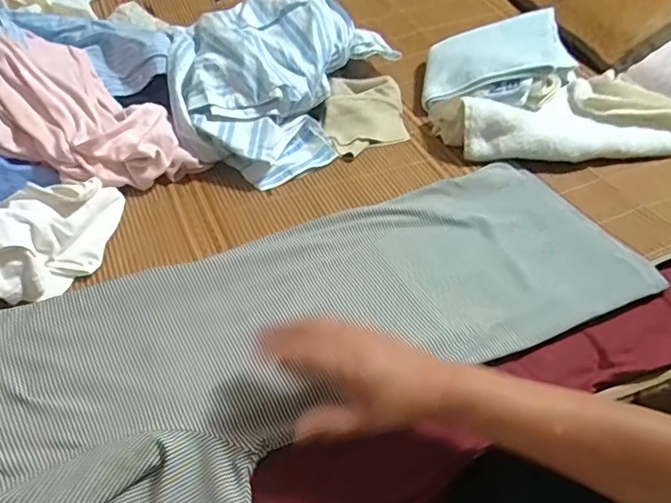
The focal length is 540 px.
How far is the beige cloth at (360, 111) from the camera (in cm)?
79.9
